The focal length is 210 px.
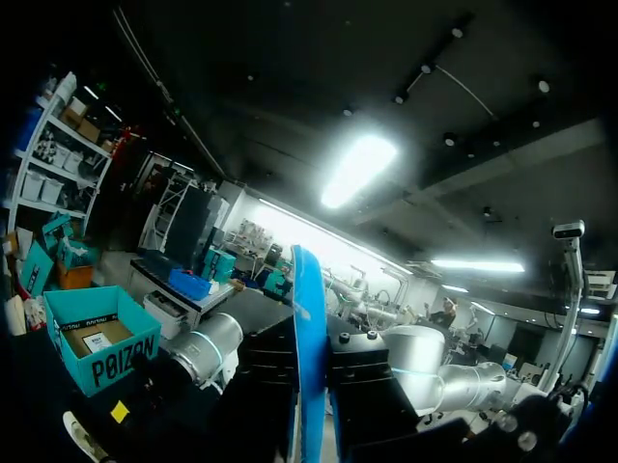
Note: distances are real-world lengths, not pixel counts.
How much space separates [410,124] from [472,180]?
0.760m

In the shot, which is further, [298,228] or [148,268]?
[298,228]

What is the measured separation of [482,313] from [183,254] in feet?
19.183

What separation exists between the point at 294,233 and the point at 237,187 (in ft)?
5.714

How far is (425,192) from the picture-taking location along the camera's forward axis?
6.613 feet

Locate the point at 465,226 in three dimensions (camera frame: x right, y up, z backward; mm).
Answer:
(2188, 142, -2363)

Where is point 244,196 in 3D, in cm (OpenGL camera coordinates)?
(-162.1, 92.7, -452.0)

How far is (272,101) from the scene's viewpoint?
6.180 feet

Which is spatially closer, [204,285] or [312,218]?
[204,285]

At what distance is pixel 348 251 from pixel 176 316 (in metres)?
3.996

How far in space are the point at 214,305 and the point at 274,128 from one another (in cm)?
216.0

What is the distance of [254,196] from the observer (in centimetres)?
450.7

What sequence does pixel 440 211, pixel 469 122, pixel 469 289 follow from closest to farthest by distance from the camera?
pixel 469 122 → pixel 440 211 → pixel 469 289

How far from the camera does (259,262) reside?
404.5 cm

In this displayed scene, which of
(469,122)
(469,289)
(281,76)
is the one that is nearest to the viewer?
(469,122)

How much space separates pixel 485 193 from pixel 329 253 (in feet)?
11.277

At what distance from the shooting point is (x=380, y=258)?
184.92 inches

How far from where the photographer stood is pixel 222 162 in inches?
147.58

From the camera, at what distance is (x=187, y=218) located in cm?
157.3

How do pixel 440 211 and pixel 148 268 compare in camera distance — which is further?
pixel 440 211

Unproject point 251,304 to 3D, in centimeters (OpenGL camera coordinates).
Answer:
(-56.8, -61.9, -171.9)

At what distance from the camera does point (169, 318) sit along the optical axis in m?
0.964

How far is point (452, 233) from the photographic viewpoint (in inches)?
107.21
